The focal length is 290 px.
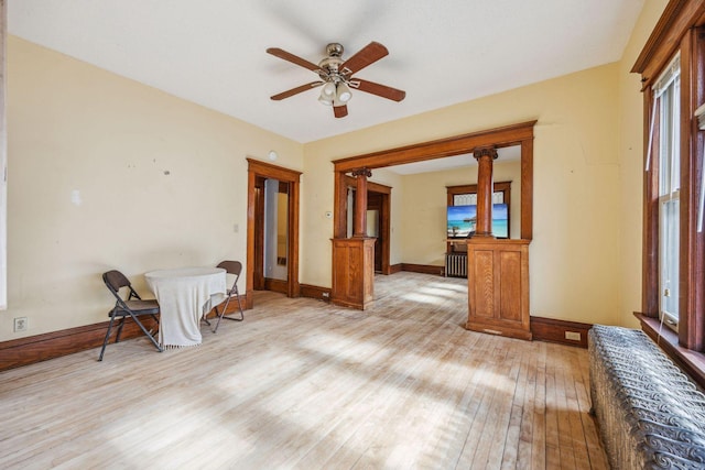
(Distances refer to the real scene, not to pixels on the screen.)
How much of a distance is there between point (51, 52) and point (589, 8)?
464 cm

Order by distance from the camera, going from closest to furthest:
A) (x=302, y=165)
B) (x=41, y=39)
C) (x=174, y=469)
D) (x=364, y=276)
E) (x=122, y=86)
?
(x=174, y=469)
(x=41, y=39)
(x=122, y=86)
(x=364, y=276)
(x=302, y=165)

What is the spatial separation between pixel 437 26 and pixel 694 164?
193 cm

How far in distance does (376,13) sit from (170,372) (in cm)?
334

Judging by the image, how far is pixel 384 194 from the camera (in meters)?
8.12

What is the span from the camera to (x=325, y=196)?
5.20m

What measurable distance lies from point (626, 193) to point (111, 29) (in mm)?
4726

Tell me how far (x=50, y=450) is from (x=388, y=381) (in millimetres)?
2065

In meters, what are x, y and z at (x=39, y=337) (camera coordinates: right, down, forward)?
(-2.87, 0.94, 2.65)

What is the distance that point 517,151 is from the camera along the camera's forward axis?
20.0ft

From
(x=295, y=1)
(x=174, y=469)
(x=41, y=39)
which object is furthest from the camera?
(x=41, y=39)

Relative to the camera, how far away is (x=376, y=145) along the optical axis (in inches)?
182

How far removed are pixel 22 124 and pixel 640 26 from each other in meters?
5.21

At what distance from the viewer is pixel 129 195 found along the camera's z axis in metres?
3.23

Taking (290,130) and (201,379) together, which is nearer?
(201,379)

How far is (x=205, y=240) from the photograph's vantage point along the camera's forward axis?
397 cm

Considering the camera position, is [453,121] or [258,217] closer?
[453,121]

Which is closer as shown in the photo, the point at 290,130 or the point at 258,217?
the point at 290,130

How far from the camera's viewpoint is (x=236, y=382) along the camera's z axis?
2.29m

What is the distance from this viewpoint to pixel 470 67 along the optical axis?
2.98 meters

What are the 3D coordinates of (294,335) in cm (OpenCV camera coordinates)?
(-67, 116, 336)

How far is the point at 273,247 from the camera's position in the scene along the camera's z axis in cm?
611

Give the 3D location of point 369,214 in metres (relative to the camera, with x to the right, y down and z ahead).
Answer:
(0.52, -0.64, 8.85)
